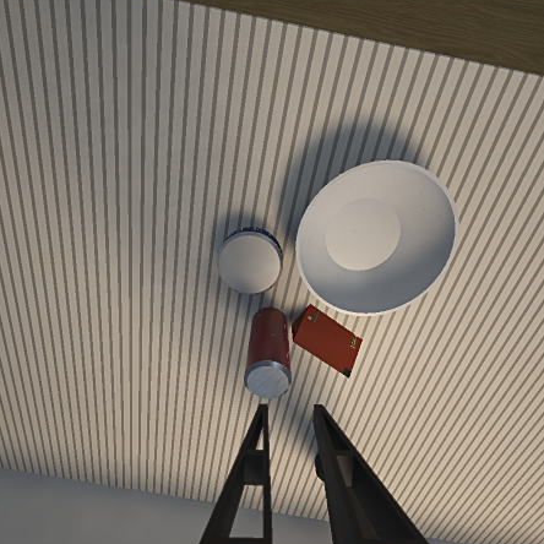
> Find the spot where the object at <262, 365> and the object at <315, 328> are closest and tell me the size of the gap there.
0.6 centimetres
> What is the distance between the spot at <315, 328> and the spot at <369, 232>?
14.9 centimetres
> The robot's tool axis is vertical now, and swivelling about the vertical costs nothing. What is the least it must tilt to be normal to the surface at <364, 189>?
39°
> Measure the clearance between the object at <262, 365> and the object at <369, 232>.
6.2 centimetres
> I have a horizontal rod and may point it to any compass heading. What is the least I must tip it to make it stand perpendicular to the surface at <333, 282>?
44°
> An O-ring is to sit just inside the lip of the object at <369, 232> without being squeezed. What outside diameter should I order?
16.9 centimetres
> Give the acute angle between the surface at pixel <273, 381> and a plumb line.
90°
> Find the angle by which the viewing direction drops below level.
70°
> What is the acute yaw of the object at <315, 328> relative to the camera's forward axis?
55°
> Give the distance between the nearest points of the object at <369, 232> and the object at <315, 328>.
4.9 centimetres
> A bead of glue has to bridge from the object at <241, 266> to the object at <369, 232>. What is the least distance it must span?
2.2 centimetres
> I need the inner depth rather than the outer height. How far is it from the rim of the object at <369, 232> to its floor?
5.2 centimetres
